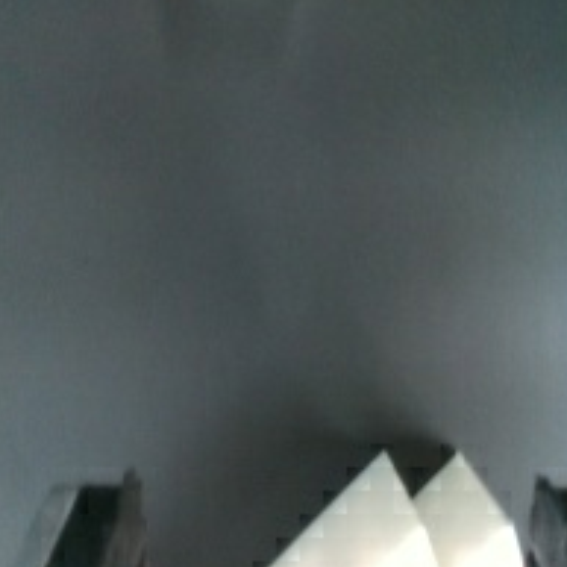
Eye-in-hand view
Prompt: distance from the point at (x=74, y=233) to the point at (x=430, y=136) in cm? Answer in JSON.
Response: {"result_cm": 10.3}

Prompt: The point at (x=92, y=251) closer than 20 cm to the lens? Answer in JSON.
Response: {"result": true}

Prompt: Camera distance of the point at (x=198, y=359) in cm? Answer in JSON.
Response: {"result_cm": 13.7}

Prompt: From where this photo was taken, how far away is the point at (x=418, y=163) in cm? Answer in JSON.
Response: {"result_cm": 13.8}

